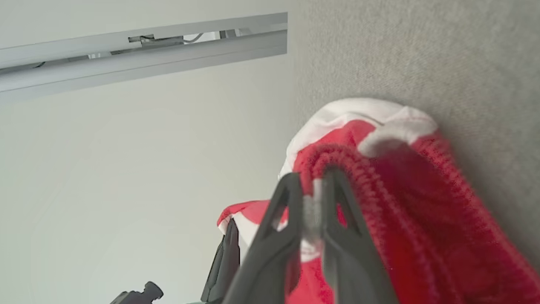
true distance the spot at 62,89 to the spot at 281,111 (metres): 0.343
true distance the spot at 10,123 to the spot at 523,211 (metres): 0.648
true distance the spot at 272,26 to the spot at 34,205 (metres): 0.525
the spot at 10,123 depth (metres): 0.563
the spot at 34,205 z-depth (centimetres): 69.3
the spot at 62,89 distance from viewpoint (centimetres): 54.4
